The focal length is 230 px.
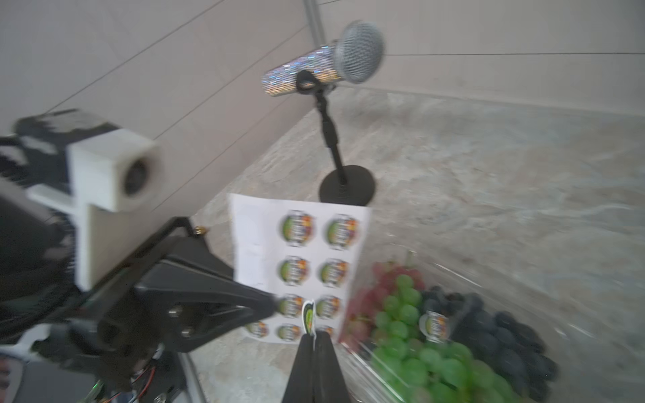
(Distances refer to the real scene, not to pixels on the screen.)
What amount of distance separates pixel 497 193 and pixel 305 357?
1.333ft

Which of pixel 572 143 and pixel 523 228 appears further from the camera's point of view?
pixel 572 143

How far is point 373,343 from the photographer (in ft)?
0.797

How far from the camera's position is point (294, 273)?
0.145 meters

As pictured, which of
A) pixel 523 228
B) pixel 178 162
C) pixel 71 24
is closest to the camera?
pixel 523 228

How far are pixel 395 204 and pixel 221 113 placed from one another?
501 mm

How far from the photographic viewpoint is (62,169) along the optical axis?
10.5 centimetres

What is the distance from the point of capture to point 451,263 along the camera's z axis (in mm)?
317

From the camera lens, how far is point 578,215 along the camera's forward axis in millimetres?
298

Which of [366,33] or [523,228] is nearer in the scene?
[366,33]

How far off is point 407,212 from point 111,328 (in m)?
0.384

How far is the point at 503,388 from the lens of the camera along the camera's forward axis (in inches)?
7.34

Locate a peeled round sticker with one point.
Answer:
(308, 315)

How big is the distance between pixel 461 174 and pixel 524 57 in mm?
223

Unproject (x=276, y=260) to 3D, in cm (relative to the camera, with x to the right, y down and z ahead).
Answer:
(-2.3, 2.7, 14.2)

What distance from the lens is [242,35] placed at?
1.829 ft

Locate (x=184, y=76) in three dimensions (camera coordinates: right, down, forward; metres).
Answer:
(-0.297, -0.298, 0.523)

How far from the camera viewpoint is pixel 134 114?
1.636ft
